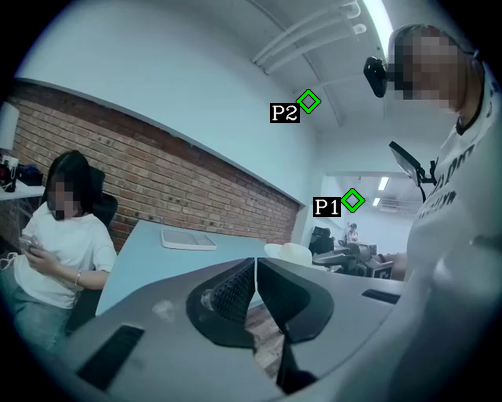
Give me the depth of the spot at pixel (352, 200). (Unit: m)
approximately 4.4 meters

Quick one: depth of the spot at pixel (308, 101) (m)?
approximately 1.6 meters

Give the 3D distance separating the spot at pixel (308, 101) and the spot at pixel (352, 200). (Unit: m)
approximately 4.7 meters

